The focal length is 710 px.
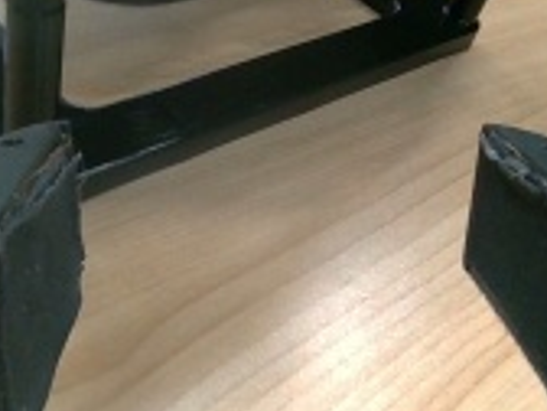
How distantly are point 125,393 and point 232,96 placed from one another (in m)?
0.130

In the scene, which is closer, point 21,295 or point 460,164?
point 21,295

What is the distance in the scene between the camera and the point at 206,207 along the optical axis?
25.3 cm

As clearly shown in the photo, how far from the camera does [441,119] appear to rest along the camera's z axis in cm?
33.0

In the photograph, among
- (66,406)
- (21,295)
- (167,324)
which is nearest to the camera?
(21,295)

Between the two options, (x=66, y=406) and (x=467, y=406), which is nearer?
(x=66, y=406)

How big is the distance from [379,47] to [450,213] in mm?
94

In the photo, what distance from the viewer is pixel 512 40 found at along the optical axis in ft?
1.305

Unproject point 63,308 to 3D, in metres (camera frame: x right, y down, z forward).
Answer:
(-0.030, 0.015, 0.100)

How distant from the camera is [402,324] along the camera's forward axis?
24.3 centimetres

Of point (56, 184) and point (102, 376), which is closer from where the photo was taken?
point (56, 184)

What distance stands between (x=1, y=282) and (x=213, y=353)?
0.144 metres

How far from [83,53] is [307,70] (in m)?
0.096

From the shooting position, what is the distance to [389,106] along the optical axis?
0.325m

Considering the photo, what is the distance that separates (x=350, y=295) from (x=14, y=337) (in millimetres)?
174

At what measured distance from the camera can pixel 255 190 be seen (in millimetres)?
266

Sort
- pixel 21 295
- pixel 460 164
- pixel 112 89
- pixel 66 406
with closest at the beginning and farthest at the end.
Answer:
1. pixel 21 295
2. pixel 66 406
3. pixel 112 89
4. pixel 460 164

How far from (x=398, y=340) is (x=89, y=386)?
4.01 inches

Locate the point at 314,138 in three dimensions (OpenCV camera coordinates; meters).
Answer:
(0.016, -0.028, 0.295)

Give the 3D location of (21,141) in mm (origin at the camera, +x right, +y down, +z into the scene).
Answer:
(-37, -9, 100)

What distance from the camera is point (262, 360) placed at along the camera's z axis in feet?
0.716

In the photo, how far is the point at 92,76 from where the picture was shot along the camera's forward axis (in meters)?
0.282

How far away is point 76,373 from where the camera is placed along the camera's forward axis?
198 mm
